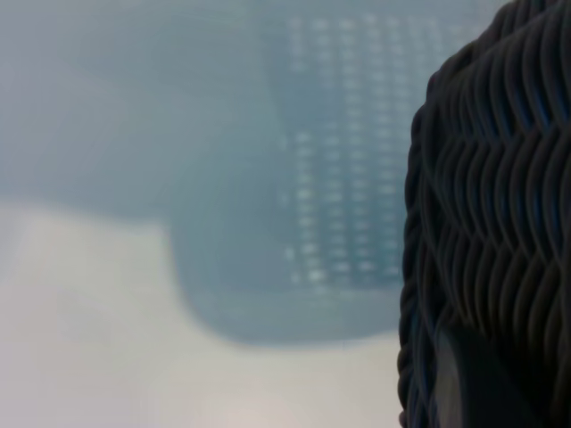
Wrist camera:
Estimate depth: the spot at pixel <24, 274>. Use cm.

Approximately 25.2 centimetres

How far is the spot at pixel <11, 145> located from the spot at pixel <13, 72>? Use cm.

Approximately 3.8 centimetres

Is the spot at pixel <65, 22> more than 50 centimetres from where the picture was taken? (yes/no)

No

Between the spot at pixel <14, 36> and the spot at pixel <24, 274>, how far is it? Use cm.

Approximately 12.6 centimetres

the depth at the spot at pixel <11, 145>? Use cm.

Approximately 24.4 centimetres

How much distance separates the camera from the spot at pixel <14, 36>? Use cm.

Approximately 24.0 centimetres

